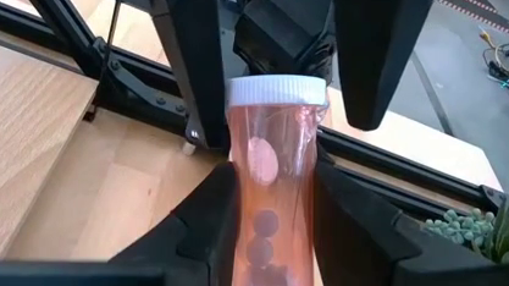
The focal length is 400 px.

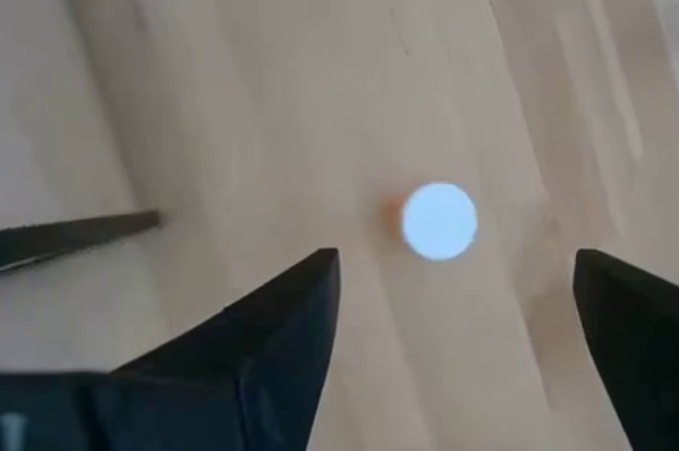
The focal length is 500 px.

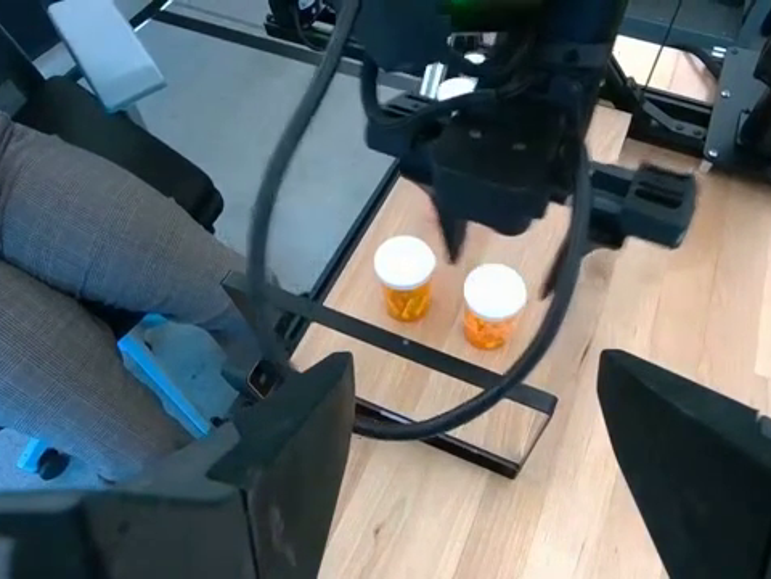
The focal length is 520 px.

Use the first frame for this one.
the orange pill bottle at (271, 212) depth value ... 9.3 cm.
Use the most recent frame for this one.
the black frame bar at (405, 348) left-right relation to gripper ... Left.
